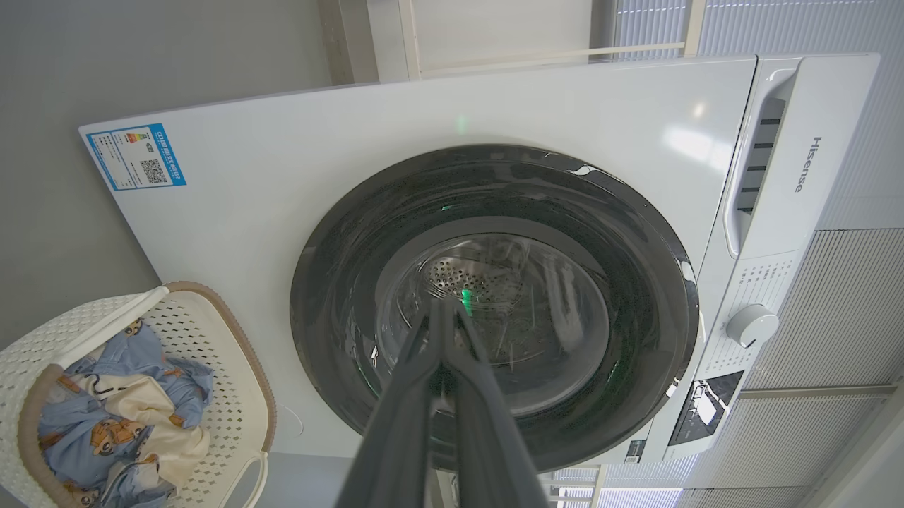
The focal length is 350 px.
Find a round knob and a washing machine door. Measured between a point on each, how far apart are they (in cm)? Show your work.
Round knob: at (752, 325), depth ≈ 38.1 cm
Washing machine door: at (494, 311), depth ≈ 46.5 cm
Gap across the image ≈ 28.3 cm
Depth gap = 46.5 - 38.1 = 8.4 cm
Distance = sqrt(gap across the image^2 + depth gap^2) = sqrt(28.3^2 + 8.4^2) = 29.5 cm
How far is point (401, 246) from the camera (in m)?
0.348
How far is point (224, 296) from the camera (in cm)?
42.6
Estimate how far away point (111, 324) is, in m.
0.280
